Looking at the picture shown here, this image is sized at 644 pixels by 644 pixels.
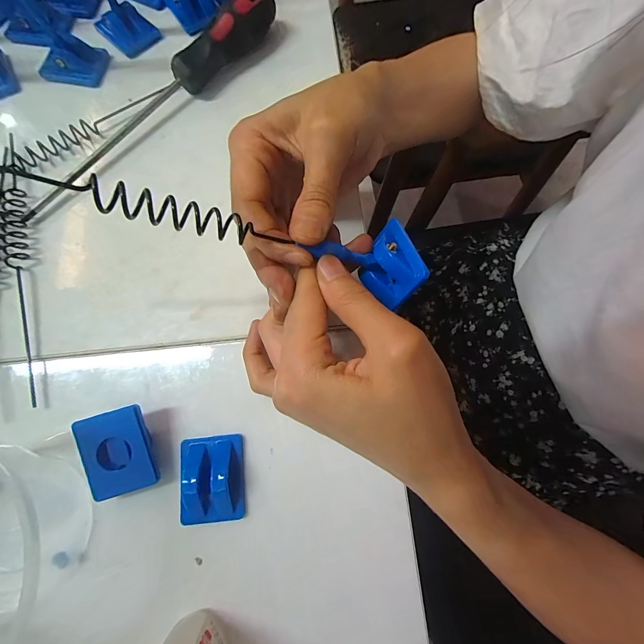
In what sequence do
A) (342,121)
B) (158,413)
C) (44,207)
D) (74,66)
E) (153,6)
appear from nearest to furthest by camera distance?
(342,121)
(158,413)
(44,207)
(74,66)
(153,6)

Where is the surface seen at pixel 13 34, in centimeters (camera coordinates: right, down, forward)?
(-24.4, -22.8, 25.4)

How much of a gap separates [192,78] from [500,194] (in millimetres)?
1026

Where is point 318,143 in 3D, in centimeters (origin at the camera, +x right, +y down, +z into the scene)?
(-0.2, -8.1, 14.5)

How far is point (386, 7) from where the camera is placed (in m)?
0.685

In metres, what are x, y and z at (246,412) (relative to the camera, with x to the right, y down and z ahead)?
(-0.045, 0.054, 0.190)

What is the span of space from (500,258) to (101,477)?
407 millimetres

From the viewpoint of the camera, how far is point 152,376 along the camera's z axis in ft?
0.636

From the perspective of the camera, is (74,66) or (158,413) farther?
(74,66)

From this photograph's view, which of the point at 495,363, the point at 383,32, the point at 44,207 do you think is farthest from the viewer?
the point at 383,32

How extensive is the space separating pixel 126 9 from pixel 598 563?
484 millimetres

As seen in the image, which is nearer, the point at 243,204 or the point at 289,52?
the point at 243,204

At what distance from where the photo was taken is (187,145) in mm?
236

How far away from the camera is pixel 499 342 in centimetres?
35.2

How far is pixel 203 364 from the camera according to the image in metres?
0.197

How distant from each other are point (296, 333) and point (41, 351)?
6.77 inches

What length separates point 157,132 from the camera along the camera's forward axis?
0.773ft

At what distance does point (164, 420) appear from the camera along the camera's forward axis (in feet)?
0.619

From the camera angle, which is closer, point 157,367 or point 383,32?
point 157,367

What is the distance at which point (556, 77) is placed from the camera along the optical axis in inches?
8.58

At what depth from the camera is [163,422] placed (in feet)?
0.618

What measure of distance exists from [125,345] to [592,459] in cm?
41.3

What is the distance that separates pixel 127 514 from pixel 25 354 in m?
0.115
